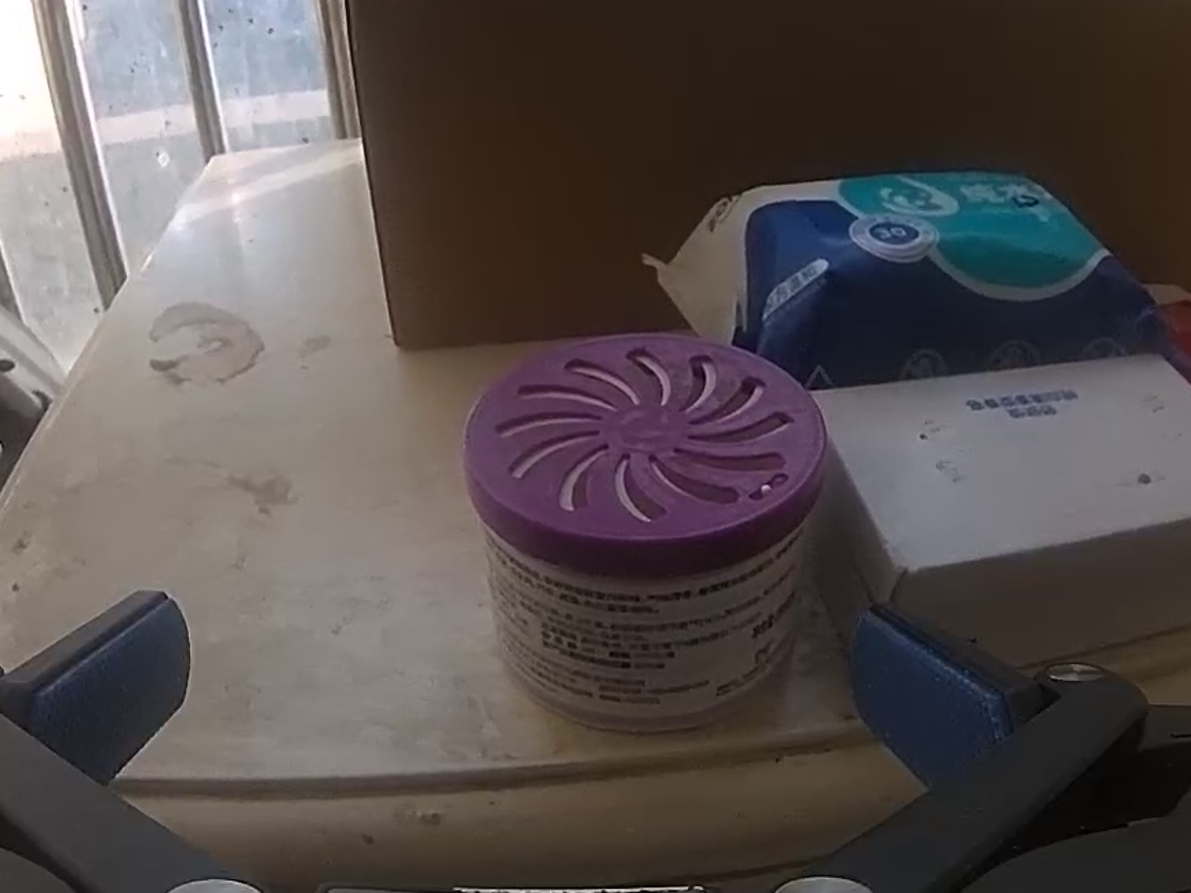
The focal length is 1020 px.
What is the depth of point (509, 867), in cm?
21.1
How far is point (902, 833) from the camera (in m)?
0.066
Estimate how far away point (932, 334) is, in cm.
26.6
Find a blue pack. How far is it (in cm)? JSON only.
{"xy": [903, 274], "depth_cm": 26.4}
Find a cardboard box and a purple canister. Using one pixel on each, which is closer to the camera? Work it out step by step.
Cardboard box: pixel (574, 76), depth ~ 32.3 cm
Purple canister: pixel (643, 480), depth ~ 21.0 cm
Depths: 21.0 < 32.3
Closer: purple canister
